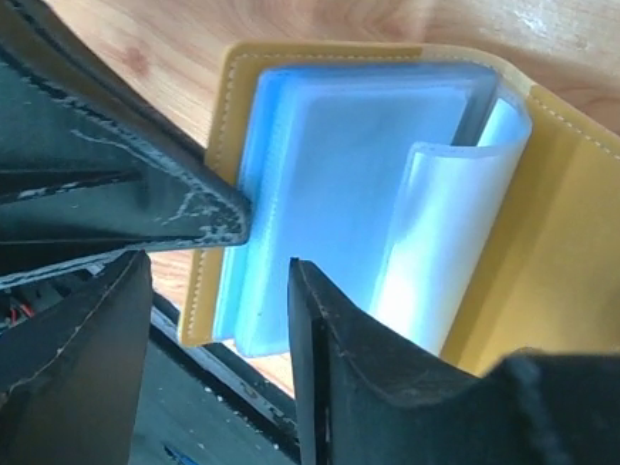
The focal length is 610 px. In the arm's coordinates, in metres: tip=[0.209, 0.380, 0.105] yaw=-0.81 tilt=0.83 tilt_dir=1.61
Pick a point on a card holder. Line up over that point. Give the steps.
Card holder: pixel (609, 235)
Spot straight below the gripper: (387, 172)
Gap right in the picture ≈ 0.071 m
Gap up in the picture ≈ 0.000 m
Picture right, in the arm's axes = (cos(yaw), sin(yaw)) = (cos(-0.81), sin(-0.81)) = (0.689, -0.724)
Picture up, in the arm's axes = (-sin(yaw), cos(yaw)) = (0.724, 0.689)
Move = gap right × picture right + gap up × picture up = 0.071 × (0.689, -0.724) + 0.000 × (0.724, 0.689) = (0.049, -0.051) m
Target = tip + move = (0.209, 0.380) + (0.049, -0.051) = (0.258, 0.329) m
Distance to move = √(0.049² + (-0.051)²) = 0.071 m
Lined up before the move (within 0.02 m)? 0.071 ≥ 0.02, so no
